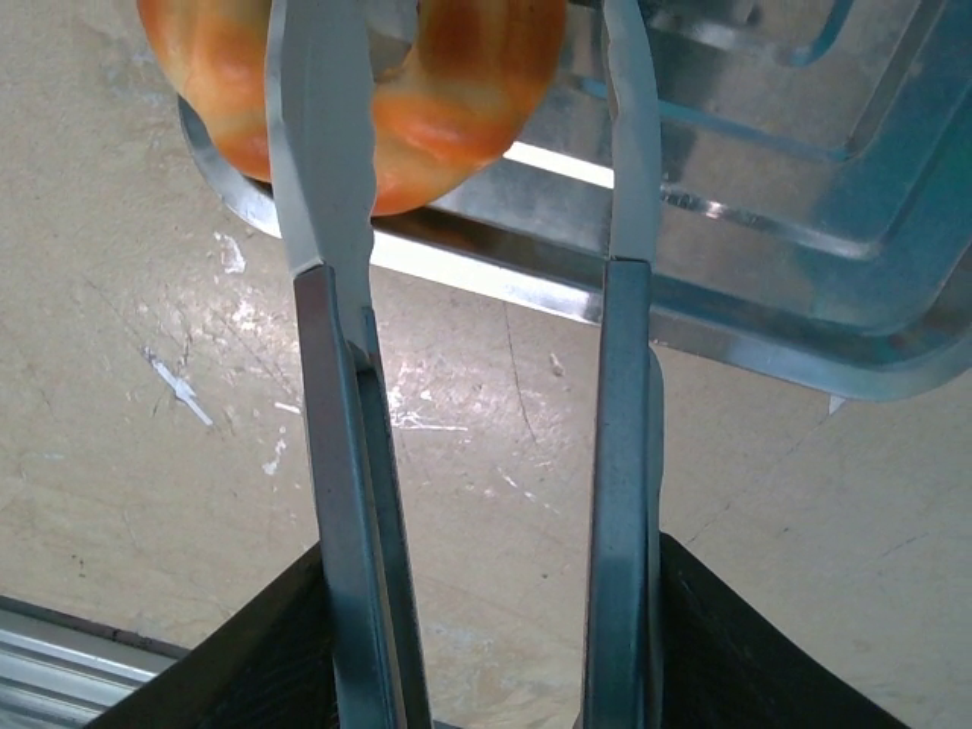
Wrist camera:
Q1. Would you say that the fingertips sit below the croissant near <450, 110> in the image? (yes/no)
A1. Yes.

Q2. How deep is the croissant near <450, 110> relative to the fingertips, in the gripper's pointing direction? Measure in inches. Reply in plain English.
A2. Depth-wise, along the approach, the croissant near <450, 110> lies in front of the fingers by 3.7 in.

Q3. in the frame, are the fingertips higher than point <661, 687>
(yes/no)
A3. Yes.

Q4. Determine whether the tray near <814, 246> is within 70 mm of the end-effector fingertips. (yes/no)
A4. no

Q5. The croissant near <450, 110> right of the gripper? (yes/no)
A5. no

